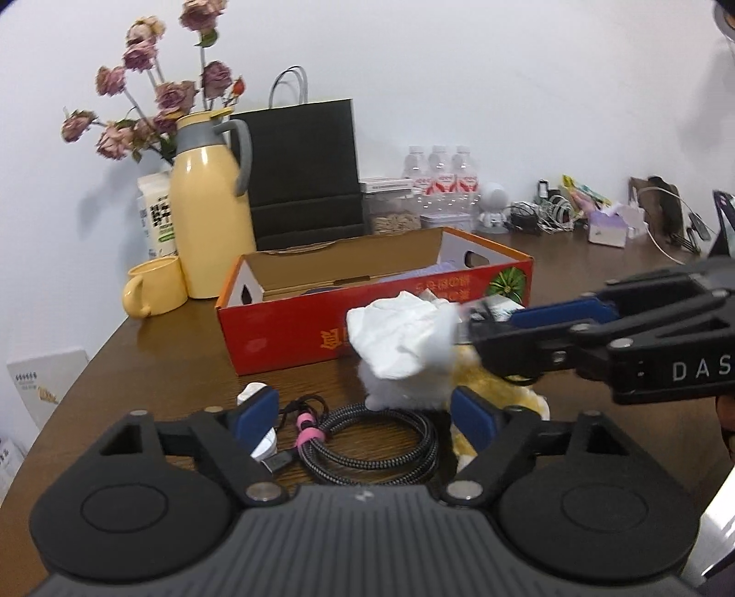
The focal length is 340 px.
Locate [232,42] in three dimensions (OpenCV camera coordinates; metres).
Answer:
(-0.308, -0.614, 0.573)

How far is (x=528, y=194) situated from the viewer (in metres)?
0.88

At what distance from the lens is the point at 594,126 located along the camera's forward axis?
0.84 m

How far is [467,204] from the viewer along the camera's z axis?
0.79 m

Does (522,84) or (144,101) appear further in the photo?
(522,84)

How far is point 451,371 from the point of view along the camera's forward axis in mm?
198

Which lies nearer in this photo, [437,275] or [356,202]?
[437,275]

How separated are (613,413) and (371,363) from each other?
0.631 ft

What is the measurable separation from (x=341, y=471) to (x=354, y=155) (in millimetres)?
596

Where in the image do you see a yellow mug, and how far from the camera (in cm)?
[156,287], 47.2 cm

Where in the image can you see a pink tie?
(310, 437)

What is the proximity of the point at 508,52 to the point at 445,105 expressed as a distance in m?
0.29

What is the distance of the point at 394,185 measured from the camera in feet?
2.09

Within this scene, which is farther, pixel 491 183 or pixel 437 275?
pixel 491 183

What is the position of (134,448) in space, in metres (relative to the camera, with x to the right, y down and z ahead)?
(-0.067, 0.041, 0.077)

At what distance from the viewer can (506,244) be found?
0.71m

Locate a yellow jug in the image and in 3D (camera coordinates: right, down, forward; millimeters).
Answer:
[209,216], at (-244, -143, 484)

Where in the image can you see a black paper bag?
[303, 175]

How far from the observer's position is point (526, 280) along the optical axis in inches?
13.62

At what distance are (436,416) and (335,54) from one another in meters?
0.80

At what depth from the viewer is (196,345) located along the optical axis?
1.235 feet
